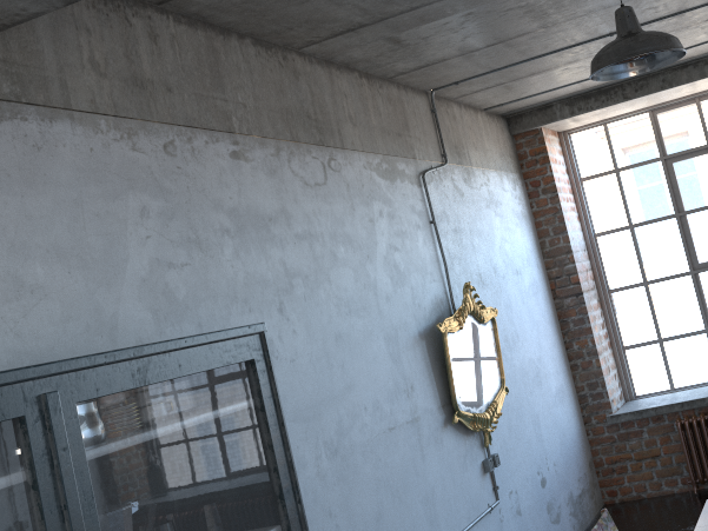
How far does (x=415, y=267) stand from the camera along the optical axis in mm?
7144

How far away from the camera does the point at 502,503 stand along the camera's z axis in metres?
7.59

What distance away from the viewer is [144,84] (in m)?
4.76

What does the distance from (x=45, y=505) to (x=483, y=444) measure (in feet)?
16.4

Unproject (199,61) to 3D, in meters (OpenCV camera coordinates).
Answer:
(-0.76, -1.01, 5.23)

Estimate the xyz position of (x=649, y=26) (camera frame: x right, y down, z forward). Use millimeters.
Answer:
(2228, -1803, 7636)

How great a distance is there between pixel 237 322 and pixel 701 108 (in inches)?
270

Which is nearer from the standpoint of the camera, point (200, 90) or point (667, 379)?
point (200, 90)

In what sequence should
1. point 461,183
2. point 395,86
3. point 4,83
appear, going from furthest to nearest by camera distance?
point 461,183 → point 395,86 → point 4,83

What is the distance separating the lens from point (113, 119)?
14.8ft

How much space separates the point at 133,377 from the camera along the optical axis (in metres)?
3.31

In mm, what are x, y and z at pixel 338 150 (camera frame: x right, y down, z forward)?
(-94, -715, 6468)

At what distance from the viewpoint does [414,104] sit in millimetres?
7892

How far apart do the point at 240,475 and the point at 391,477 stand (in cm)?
248

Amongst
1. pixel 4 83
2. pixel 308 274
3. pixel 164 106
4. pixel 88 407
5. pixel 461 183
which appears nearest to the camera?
pixel 88 407

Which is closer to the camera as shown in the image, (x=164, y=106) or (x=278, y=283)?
(x=164, y=106)

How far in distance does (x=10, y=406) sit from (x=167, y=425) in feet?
2.25

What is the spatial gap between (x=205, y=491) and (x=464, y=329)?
412cm

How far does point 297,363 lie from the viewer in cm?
542

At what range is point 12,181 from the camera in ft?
12.8

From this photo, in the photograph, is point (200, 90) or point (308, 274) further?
point (308, 274)

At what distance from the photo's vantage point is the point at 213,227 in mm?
5009

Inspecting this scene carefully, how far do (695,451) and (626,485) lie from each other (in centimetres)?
82
